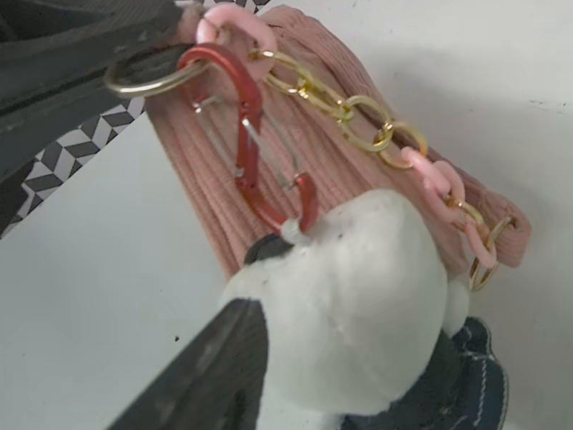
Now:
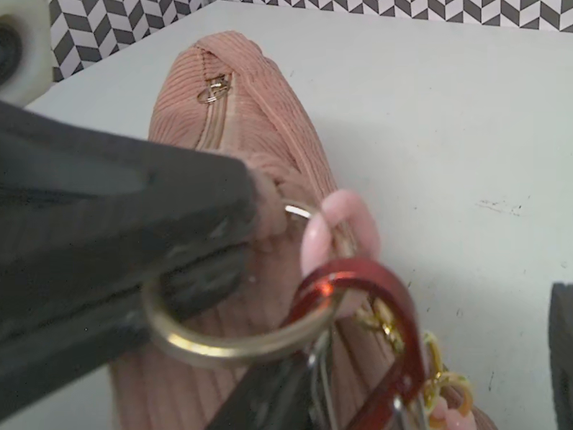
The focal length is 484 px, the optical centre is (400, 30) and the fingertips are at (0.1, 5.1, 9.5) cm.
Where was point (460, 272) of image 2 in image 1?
[495, 168]
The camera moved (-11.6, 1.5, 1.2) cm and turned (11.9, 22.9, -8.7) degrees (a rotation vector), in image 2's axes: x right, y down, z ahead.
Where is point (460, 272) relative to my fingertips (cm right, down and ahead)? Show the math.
Same point in image 1: (495, 168)
Lens distortion: small
With the camera's turn undone = (495, 168) rotated by (-11.9, -22.9, 8.7) degrees = (266, 287)
Parallax in x = 266 - 460 = -194 px
Pixels from centre = 266 - 400 = -134 px
Depth = (focal length × move right - pixels from centre × move ahead) / parallax = (484 × (-11.6) - (-134) × 1.2) / (-194) = (-5614.4 - (-160.8)) / (-194) = -5453.6 / (-194) = 28.1 cm
Right of the camera ≈ 3.4 cm
Down from the camera ≈ 13.1 cm
From the fingertips = (right, down, depth) - fingertips = (3.4, 13.1, 28.1) - (0.1, 5.1, 9.5) = (3.3, 8.0, 18.6) cm
Would closing now pinch that exact spot? no
